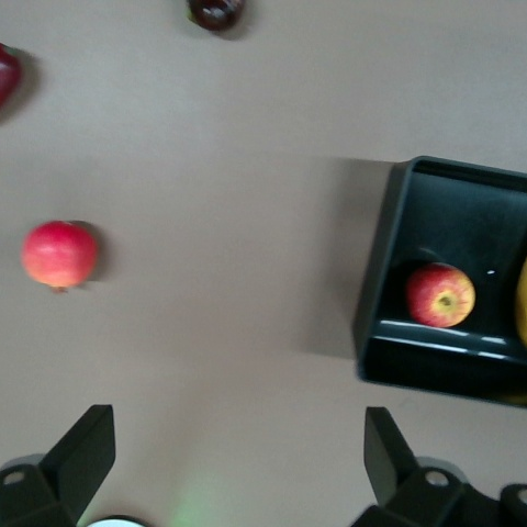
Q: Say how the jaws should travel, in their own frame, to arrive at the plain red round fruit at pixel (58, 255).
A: 22.3 centimeters to the left; 4.9 centimeters up; 31.6 centimeters forward.
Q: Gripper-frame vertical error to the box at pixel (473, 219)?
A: 9.1 centimeters up.
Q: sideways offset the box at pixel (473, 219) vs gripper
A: 25.8 centimeters to the right.
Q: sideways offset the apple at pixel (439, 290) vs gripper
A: 20.0 centimeters to the right.
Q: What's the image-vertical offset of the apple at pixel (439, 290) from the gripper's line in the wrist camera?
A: 1.1 centimeters up.
